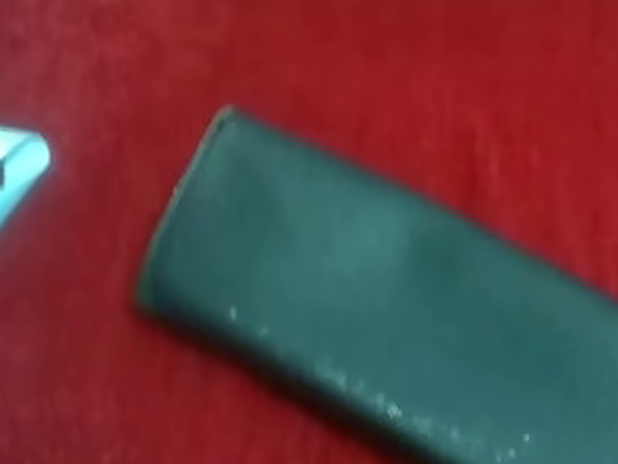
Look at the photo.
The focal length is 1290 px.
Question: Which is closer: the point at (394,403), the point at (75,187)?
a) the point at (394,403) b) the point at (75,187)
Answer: a

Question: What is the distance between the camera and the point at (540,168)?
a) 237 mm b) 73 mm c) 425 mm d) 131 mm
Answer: c

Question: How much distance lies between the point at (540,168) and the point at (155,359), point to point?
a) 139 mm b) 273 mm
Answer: a

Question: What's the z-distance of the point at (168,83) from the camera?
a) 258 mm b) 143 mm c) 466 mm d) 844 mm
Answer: c

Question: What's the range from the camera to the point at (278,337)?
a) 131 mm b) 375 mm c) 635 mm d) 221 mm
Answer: b

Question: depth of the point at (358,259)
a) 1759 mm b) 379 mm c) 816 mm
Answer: b

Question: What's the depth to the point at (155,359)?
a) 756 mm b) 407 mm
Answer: b

